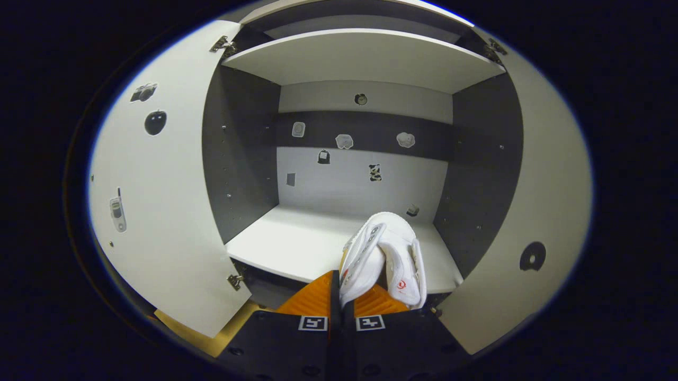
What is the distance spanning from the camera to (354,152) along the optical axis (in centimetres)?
42.5

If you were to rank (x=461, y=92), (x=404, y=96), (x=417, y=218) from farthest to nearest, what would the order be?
1. (x=417, y=218)
2. (x=404, y=96)
3. (x=461, y=92)

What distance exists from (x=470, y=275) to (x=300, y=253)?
0.312 metres

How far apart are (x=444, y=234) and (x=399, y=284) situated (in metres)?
0.330

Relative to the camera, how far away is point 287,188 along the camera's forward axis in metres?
0.502

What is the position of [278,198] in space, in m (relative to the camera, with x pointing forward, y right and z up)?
(0.517, -0.199, -0.014)

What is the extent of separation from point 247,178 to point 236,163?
56mm

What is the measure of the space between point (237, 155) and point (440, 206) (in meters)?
0.531

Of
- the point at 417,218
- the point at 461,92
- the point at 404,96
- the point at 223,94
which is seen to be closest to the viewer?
the point at 223,94

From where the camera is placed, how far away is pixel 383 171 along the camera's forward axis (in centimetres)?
42.7

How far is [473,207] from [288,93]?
56.8 cm

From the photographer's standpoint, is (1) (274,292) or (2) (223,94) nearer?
(2) (223,94)

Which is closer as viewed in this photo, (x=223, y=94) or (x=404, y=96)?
(x=223, y=94)

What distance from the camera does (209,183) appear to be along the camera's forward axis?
24.1 cm

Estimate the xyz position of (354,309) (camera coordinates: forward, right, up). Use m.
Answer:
(0.080, 0.009, -0.079)

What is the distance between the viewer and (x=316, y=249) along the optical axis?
1.053ft

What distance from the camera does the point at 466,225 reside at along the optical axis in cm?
25.9

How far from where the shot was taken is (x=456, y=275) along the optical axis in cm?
22.8

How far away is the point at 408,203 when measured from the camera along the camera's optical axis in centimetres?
44.3

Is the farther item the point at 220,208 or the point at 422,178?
the point at 422,178

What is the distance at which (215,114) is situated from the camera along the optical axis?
0.699 ft

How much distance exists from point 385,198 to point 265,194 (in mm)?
337

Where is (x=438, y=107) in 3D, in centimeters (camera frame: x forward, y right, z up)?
(33.0, 25.8, 26.0)
